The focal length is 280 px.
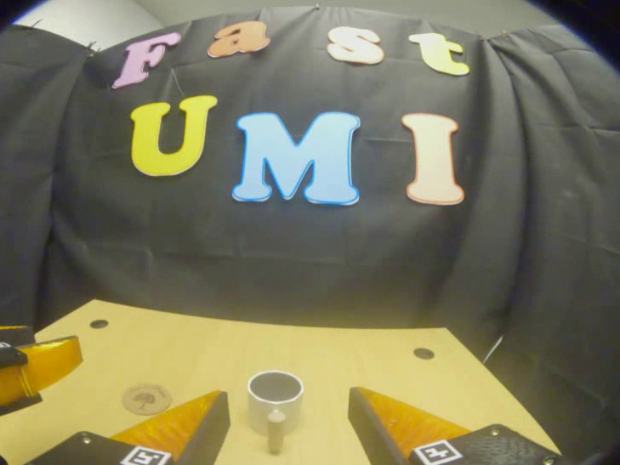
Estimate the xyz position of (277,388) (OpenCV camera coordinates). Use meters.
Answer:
(-0.046, 0.267, 0.351)

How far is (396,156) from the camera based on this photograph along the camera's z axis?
2.419ft

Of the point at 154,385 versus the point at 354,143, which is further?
the point at 354,143

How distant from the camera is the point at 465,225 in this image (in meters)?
0.73

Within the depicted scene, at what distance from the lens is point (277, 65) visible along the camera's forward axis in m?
0.75

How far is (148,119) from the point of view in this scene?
73.6 cm

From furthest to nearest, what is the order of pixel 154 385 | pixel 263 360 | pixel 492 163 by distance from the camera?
pixel 492 163, pixel 263 360, pixel 154 385

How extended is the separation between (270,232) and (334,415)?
548 millimetres

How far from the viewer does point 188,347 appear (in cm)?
52.4

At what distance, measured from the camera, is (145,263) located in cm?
76.3

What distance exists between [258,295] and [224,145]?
51.6 centimetres

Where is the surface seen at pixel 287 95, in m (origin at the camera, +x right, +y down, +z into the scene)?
(-0.060, -0.485, 0.749)

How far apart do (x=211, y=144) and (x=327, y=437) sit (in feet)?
2.83

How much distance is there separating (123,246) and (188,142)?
44.2cm

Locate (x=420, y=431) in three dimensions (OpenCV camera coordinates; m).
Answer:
(0.049, 0.090, 0.077)

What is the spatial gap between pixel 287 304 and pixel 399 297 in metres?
0.33

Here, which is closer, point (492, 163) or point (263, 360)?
point (263, 360)

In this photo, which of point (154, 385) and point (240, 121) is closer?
point (154, 385)

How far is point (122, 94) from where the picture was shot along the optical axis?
2.363 feet

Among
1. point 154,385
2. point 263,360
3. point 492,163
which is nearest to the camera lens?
point 154,385

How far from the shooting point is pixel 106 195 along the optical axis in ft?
2.46

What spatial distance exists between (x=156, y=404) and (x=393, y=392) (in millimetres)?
434

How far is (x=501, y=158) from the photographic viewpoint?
714mm
